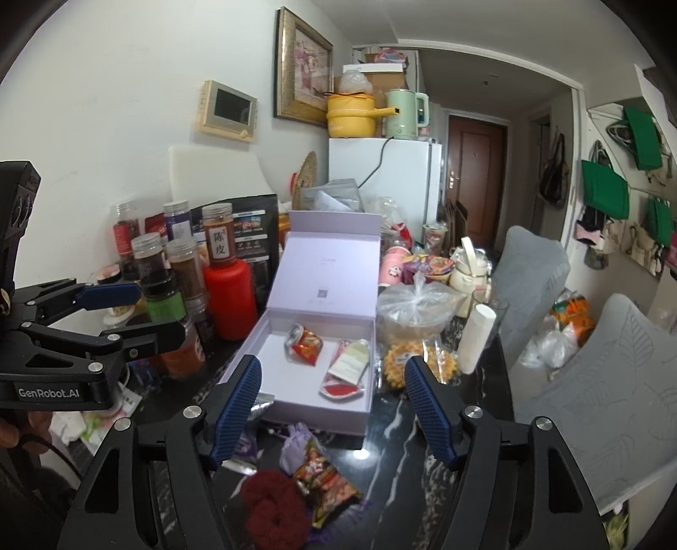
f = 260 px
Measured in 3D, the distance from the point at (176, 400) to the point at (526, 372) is 1811 millimeters.
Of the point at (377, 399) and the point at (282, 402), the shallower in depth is the point at (282, 402).
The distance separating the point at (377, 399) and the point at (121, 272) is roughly 539 millimeters.
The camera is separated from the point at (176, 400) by 360 millimeters.
